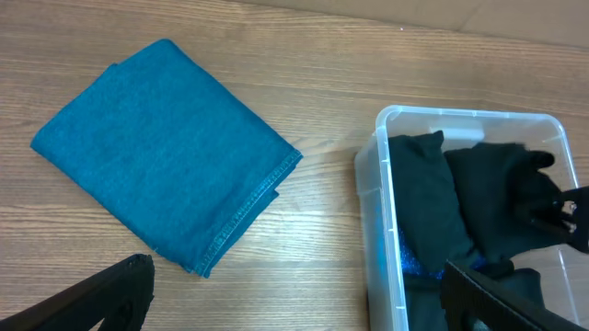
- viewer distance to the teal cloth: 39.4 cm
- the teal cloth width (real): 28.0 cm
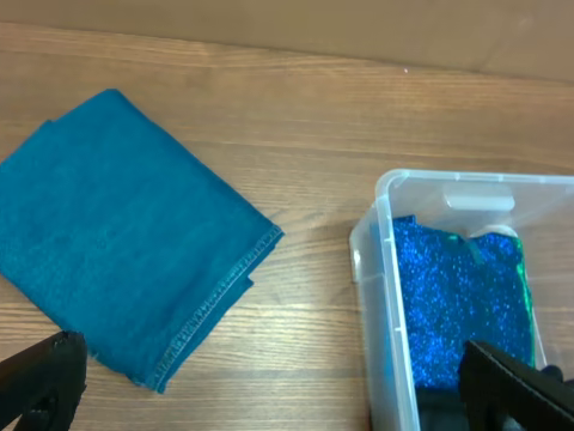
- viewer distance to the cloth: 39.4 cm
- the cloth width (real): 28.0 cm
